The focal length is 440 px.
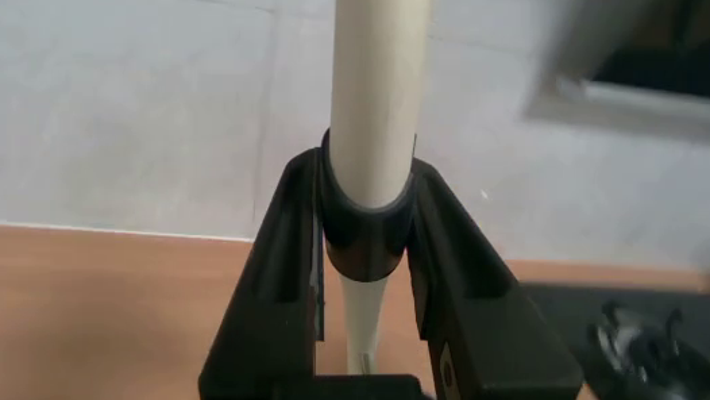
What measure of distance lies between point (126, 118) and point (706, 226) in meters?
1.22

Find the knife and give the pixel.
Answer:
(378, 49)

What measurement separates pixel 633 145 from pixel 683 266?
476 millimetres

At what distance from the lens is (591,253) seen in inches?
39.97

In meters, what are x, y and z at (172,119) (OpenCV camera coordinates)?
(-0.280, -0.123, 0.653)

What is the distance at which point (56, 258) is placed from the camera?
0.62m

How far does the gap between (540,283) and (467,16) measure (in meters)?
0.53

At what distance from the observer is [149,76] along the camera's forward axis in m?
0.61

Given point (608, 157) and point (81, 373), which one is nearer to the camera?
point (81, 373)

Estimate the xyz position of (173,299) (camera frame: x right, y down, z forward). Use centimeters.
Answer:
(-26.0, 14.1, 61.4)

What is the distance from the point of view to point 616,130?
816mm

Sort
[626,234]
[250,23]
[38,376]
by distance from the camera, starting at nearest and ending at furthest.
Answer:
[38,376], [250,23], [626,234]

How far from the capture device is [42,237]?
64.5cm

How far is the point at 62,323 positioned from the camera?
537mm

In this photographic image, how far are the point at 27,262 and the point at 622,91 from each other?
894 mm

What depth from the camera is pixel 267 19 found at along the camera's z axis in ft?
1.96

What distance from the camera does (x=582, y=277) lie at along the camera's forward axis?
960mm
